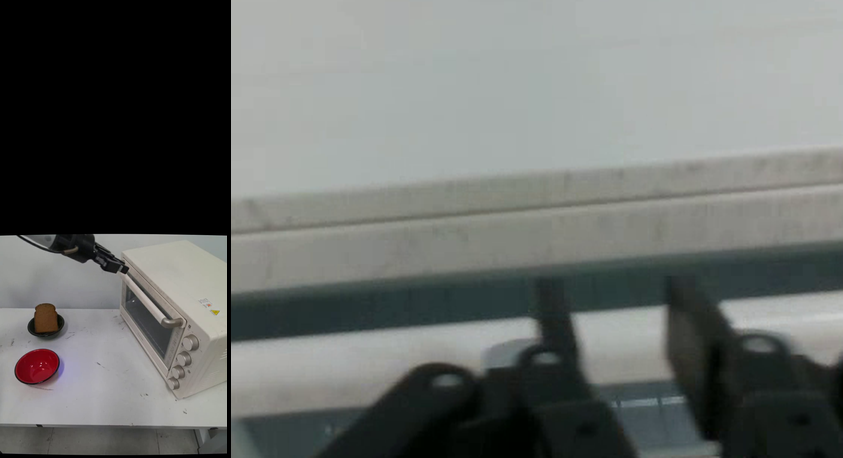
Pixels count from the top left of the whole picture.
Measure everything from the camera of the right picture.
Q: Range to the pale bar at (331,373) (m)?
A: Estimated at 0.251 metres.
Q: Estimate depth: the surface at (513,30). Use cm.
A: Close to 30.4 centimetres.
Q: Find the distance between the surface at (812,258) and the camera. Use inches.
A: Somewhere near 12.1 inches.
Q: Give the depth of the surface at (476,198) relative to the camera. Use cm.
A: Close to 27.0 centimetres.
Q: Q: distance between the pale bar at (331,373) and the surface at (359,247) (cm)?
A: Around 4.5 centimetres.
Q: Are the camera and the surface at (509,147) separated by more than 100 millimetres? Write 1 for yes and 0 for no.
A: 1
